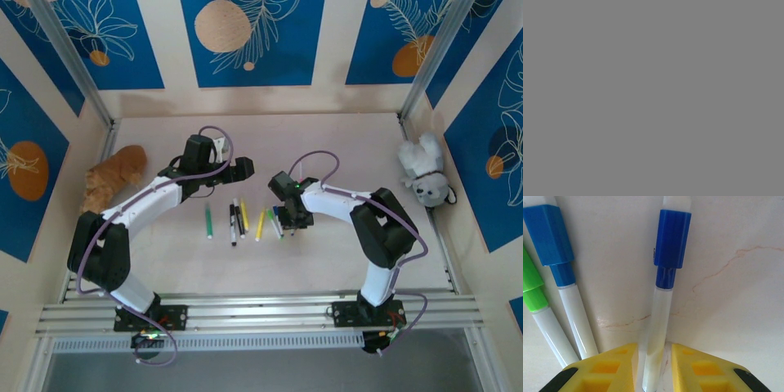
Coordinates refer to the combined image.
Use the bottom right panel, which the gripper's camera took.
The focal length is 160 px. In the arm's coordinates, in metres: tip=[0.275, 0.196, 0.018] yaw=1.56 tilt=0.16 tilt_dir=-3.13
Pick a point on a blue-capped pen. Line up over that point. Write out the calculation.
Blue-capped pen: pixel (657, 314)
Where the gripper would land: (655, 351)
Error right in the picture ≈ 0.001 m
Error up in the picture ≈ 0.023 m
Picture right, in the arm's axes = (cos(yaw), sin(yaw)) = (cos(1.56), sin(1.56)) = (0.011, 1.000)
Picture up, in the arm's axes = (-sin(yaw), cos(yaw)) = (-1.000, 0.011)
Move = error right × picture right + error up × picture up = 0.001 × (0.011, 1.000) + 0.023 × (-1.000, 0.011) = (-0.023, 0.001) m
Goal = tip + move = (0.275, 0.196) + (-0.023, 0.001) = (0.252, 0.197) m
Length of the move = √((-0.023)² + 0.001²) = 0.023 m
Already lined up (within 0.02 m)? 0.023 ≥ 0.02, so no
